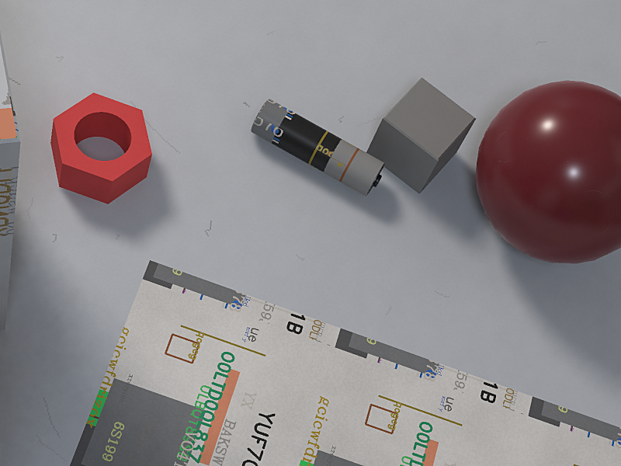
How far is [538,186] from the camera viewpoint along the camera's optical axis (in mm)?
511

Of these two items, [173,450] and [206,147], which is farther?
[206,147]

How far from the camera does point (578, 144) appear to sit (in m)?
0.507

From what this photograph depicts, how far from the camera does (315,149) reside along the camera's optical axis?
54.6 cm

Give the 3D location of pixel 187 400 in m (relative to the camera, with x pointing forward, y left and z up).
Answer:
(0.502, 0.042, -0.057)

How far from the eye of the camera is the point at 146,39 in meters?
0.568

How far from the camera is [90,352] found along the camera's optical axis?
0.503m

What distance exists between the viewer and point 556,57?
607 millimetres

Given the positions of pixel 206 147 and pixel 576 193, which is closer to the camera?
pixel 576 193

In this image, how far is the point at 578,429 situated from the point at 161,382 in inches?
5.92

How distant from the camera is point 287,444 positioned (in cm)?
50.3

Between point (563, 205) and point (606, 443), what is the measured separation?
3.50 inches

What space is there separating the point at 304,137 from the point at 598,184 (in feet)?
0.360

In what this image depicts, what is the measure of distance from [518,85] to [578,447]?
0.154 meters

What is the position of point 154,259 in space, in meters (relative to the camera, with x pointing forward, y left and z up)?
(0.525, 0.055, -0.009)

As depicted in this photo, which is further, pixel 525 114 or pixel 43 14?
pixel 43 14

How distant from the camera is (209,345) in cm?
51.4

